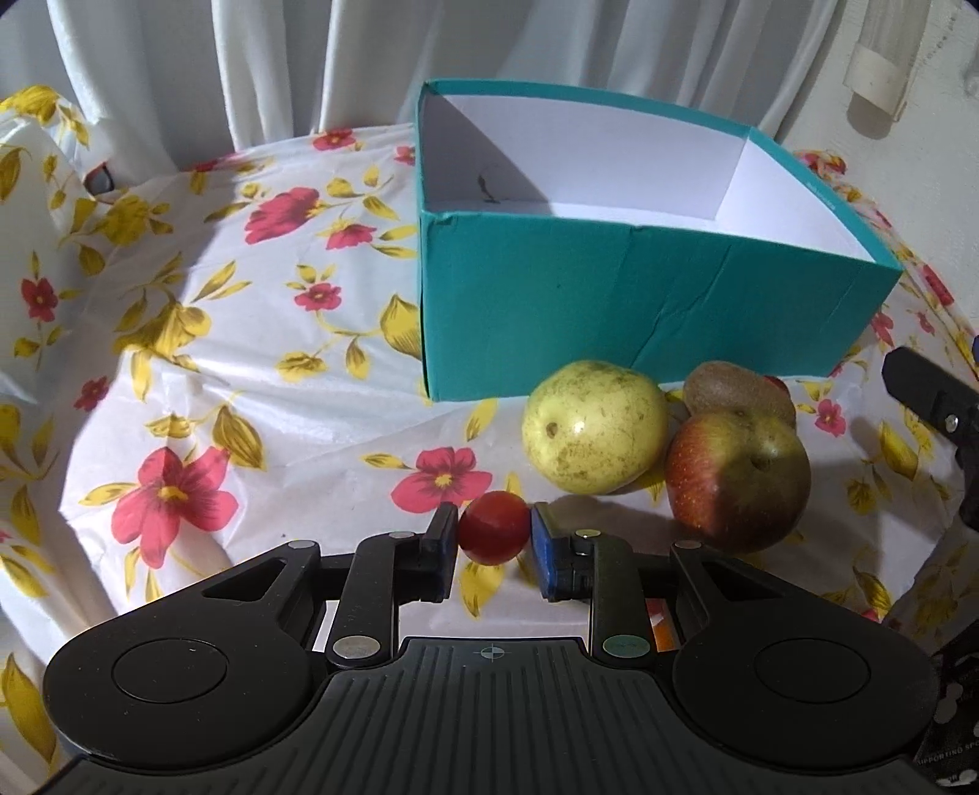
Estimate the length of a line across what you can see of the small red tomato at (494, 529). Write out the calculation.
True size ≈ 2.3 cm
Edge pixels: (494, 491), (494, 564)
Apparent size = 564 - 491 = 73 px
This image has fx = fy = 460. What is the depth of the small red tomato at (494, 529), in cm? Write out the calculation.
Distance from the camera = focal length · true size / apparent size = 460 · 2.3 / 73 = 14.5 cm
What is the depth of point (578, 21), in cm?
38.8
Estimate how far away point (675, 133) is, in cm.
31.3
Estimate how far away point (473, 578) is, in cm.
18.5
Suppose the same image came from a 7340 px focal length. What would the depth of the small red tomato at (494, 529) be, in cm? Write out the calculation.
Distance from the camera = focal length · true size / apparent size = 7340 · 2.3 / 73 = 231.3 cm
